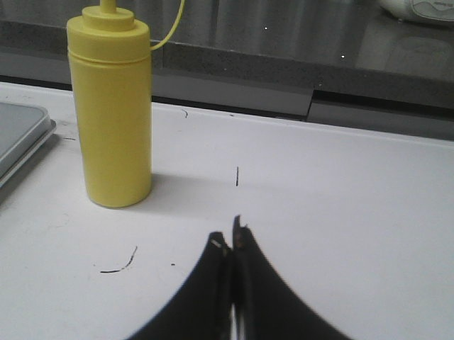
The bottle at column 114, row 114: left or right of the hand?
Left

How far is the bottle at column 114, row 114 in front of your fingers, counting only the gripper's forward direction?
6.9 in

